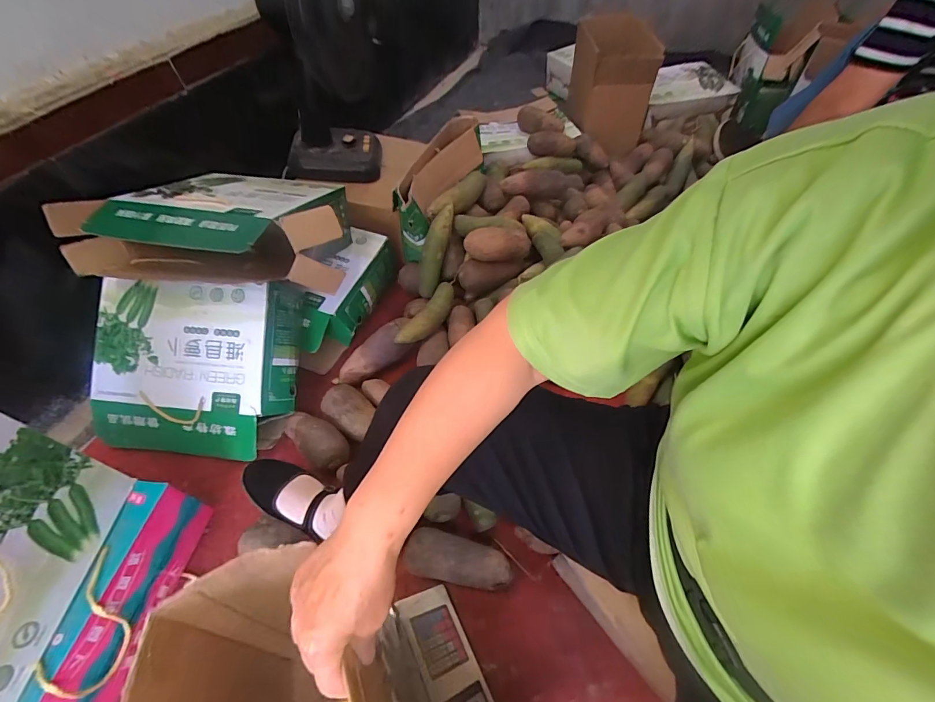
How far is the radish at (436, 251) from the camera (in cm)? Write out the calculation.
Endpoints: (446, 204), (424, 298)
True size ≈ 22.6 cm
Size in pixels = sqrt((446 - 424)^2 + (298 - 204)^2) = 97 px
Focal length ≈ 410 px
Distance from the camera = focal length * true size / size in pixels = 410 * 22.6 / 97 = 95.5 cm
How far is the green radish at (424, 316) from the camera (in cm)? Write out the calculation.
Endpoints: (450, 282), (397, 343)
True size ≈ 18.3 cm
Size in pixels = sqrt((450 - 397)^2 + (343 - 282)^2) = 81 px
Distance from the camera = focal length * true size / size in pixels = 410 * 18.3 / 81 = 92.6 cm
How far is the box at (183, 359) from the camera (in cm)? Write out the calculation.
Endpoints: (92, 368), (298, 368)
True size ≈ 41.2 cm
Size in pixels = 298 - 92 = 206 px
Distance from the camera = focal length * true size / size in pixels = 410 * 41.2 / 206 = 82.0 cm
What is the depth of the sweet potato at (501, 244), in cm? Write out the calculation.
Endpoints: (463, 244), (531, 244)
True size ≈ 15.8 cm
Size in pixels = 531 - 463 = 68 px
Distance from the camera = focal length * true size / size in pixels = 410 * 15.8 / 68 = 95.3 cm
